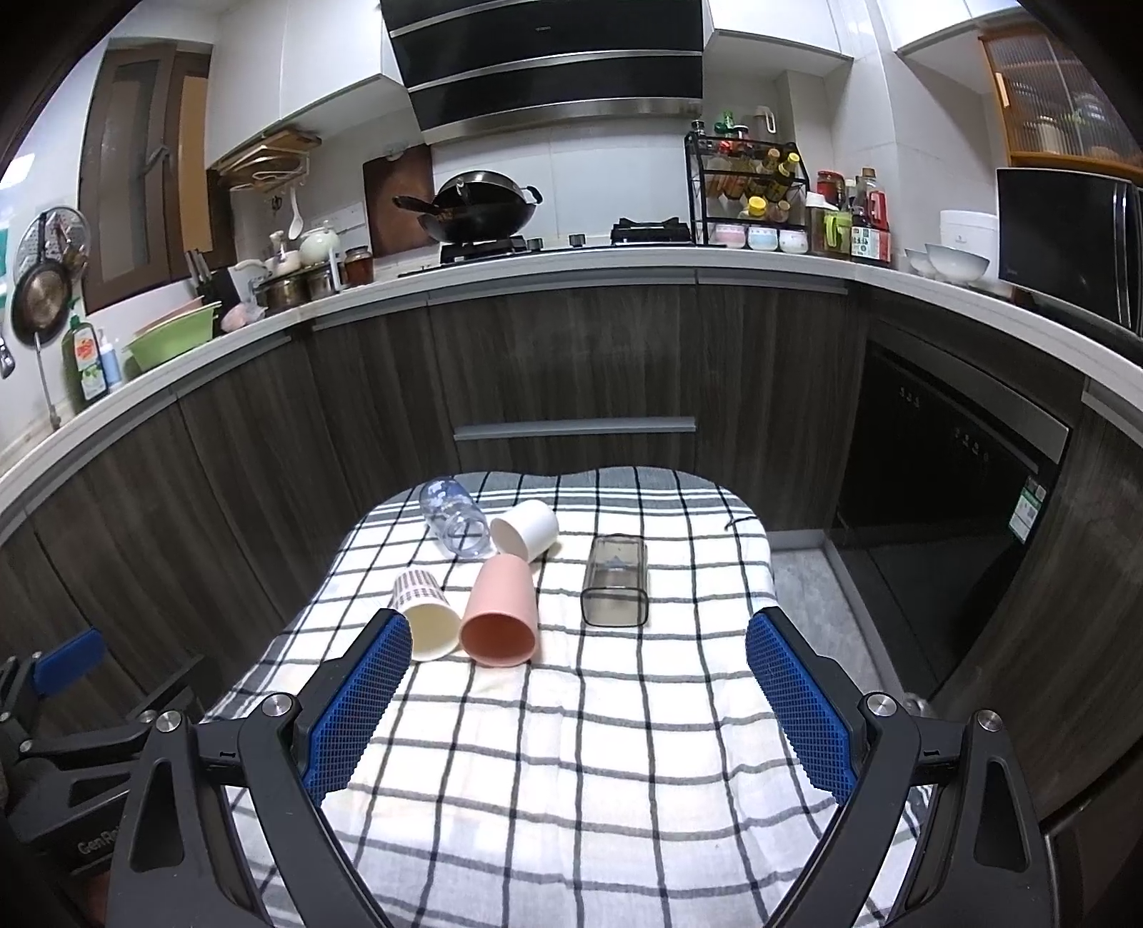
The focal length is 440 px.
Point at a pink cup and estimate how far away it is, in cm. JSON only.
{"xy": [498, 626], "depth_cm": 40.7}
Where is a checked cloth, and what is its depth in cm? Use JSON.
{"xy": [625, 781], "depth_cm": 28.6}
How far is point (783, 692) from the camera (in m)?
0.09
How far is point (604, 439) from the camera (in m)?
1.02
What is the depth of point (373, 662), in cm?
8.7
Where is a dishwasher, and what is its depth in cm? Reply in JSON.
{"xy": [954, 459], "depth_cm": 51.7}
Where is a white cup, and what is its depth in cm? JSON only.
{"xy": [526, 530], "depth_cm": 49.5}
